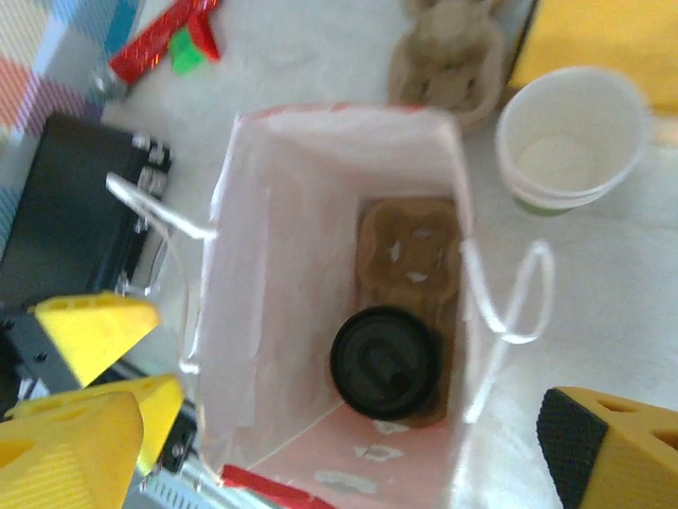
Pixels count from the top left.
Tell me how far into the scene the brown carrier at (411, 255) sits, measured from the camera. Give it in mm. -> 441 millimetres.
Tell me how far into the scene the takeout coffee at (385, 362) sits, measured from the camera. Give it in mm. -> 322 millimetres.
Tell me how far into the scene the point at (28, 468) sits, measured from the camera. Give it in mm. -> 61 millimetres.
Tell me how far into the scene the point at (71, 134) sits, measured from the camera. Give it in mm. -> 565 millimetres.
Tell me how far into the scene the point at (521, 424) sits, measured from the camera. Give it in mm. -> 394 millimetres.
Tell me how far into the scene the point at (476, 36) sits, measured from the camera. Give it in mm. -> 392 millimetres.
